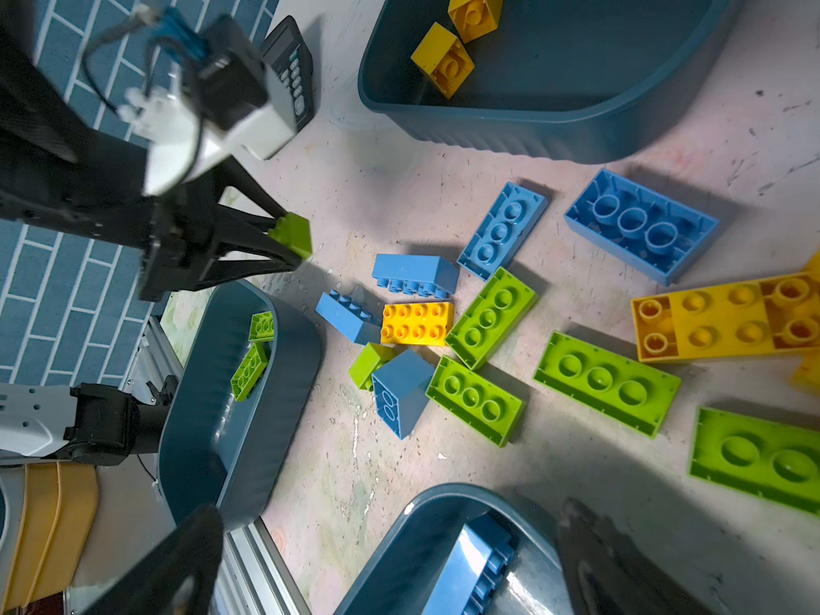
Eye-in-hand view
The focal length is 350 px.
If a pointer landed on the green brick at pixel column 626, row 389 when it was meant for the yellow brick at pixel column 414, row 323, which direction would correct it, left or right?
Answer: left
If a sideways scanning beam hits the yellow brick at pixel column 414, row 323 after the green brick at pixel column 626, row 389, is it travelling toward the right or left?
Answer: left
Suppose a robot drags the blue tub at pixel column 226, row 438 a little to the right. Relative to the image, is that toward the centre or away from the centre?
Answer: toward the centre
